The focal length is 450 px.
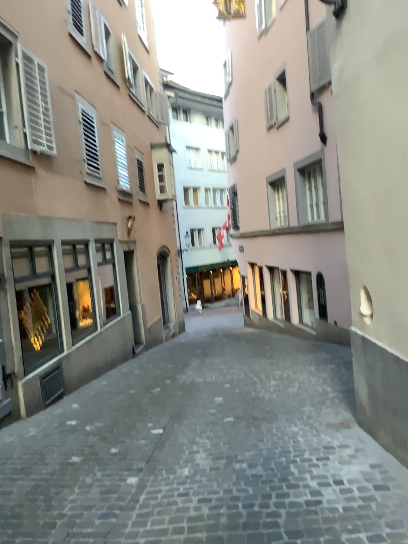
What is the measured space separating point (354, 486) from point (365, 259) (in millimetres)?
1634

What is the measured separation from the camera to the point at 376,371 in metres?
3.48

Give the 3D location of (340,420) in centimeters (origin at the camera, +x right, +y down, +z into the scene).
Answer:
(132, 150, 434)

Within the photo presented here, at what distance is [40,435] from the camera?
4688 millimetres

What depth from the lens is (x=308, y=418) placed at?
449 centimetres

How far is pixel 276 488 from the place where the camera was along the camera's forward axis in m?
3.01

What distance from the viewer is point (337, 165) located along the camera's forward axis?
3.93 meters

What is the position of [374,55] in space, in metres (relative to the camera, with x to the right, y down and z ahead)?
(1.12, -1.38, 2.94)

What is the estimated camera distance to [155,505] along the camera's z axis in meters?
2.95

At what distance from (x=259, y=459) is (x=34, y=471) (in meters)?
1.85

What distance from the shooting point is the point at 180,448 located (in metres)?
4.04

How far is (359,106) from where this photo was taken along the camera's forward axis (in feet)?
10.6

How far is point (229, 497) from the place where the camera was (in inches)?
116

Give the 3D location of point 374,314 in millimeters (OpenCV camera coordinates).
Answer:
(1364, 387, 3580)

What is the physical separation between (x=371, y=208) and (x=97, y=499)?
2.84m
